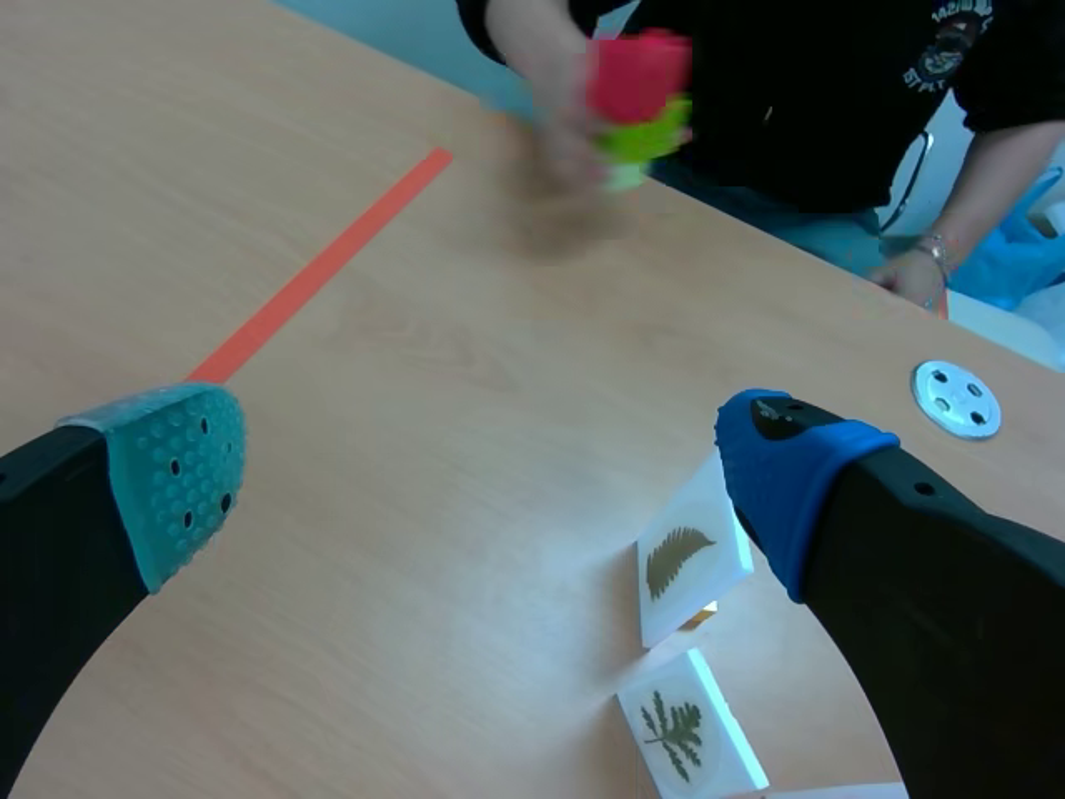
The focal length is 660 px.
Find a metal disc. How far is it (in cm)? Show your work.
Location: (952, 395)
Opposite edges: (913, 371), (999, 429)
Size in pixels = sqrt((999 - 913)^2 + (429 - 371)^2) = 104 px
True size: about 7.9 cm
Distance from the camera = focal length * true size / size in pixels = 660 * 7.9 / 104 = 50.1 cm
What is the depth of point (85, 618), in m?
0.08
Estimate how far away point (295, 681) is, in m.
0.31
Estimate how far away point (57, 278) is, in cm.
40.7
